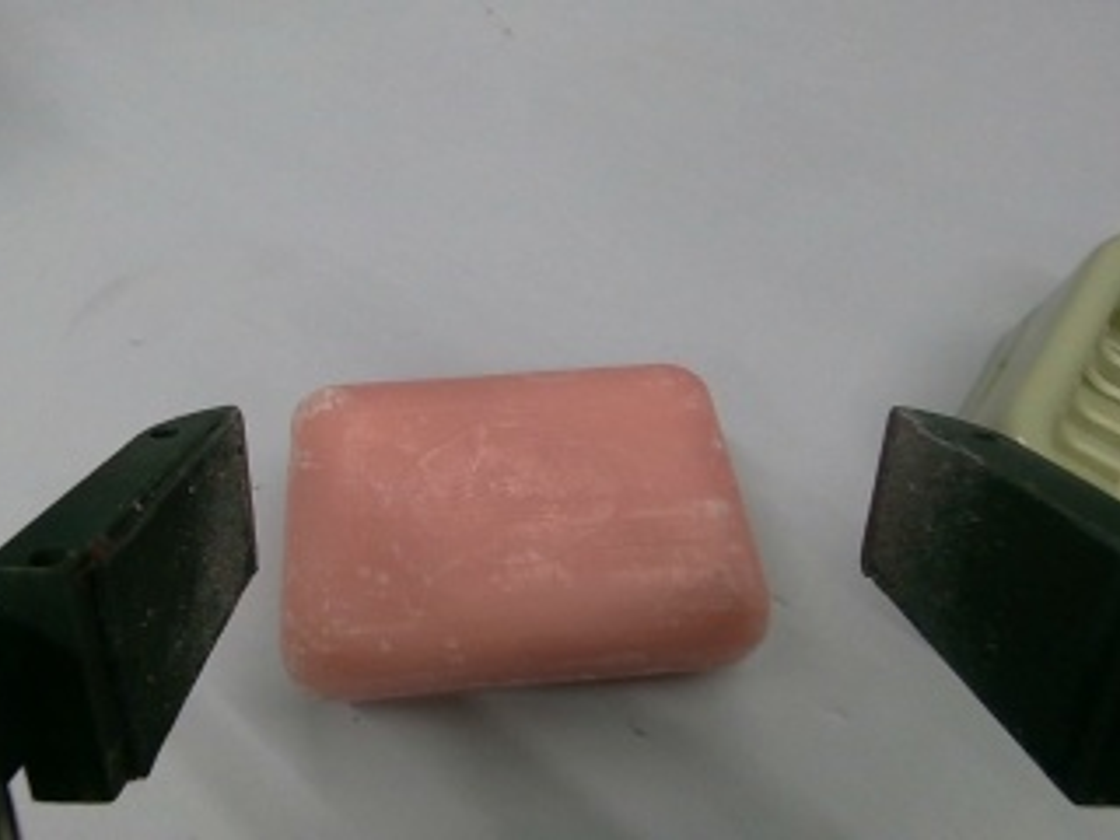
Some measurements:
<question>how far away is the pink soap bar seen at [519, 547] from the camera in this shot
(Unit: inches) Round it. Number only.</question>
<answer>5</answer>
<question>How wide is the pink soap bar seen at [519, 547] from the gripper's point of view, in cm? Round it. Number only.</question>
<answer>5</answer>
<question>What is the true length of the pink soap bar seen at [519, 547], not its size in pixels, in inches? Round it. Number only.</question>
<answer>3</answer>
